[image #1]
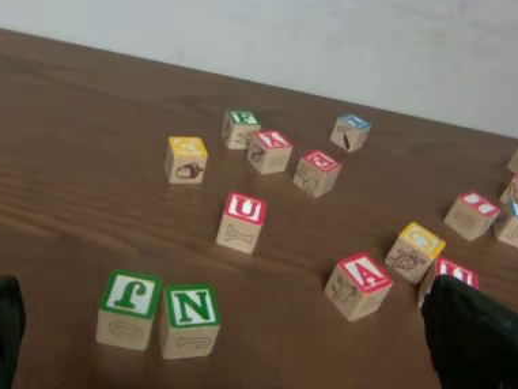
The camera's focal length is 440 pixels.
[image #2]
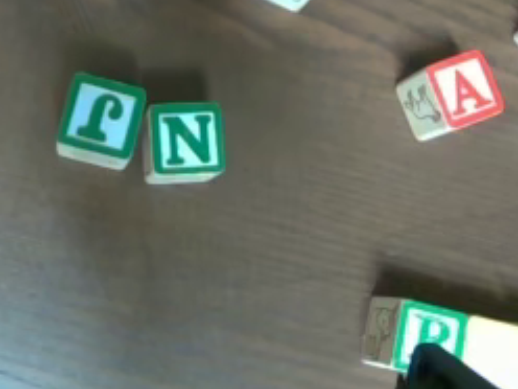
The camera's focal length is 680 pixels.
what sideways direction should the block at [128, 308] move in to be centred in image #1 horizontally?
right
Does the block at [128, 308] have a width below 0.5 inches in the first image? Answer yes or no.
No.
